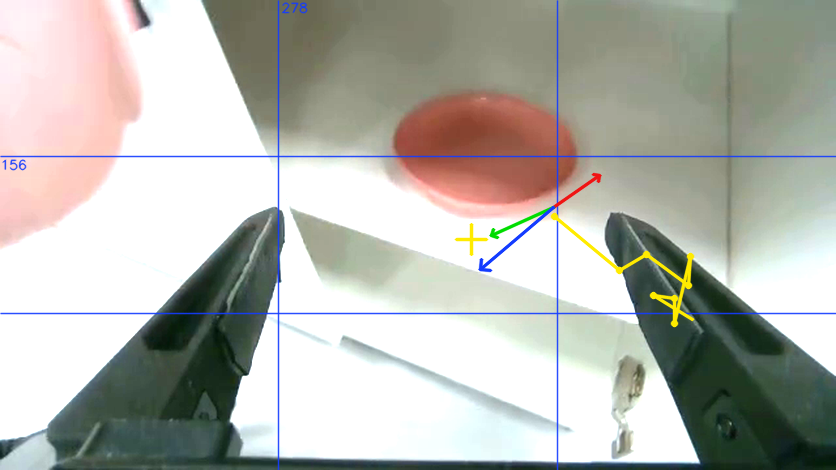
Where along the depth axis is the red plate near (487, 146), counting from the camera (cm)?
Around 41.7 centimeters.
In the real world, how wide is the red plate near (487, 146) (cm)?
Around 16.2 centimeters.
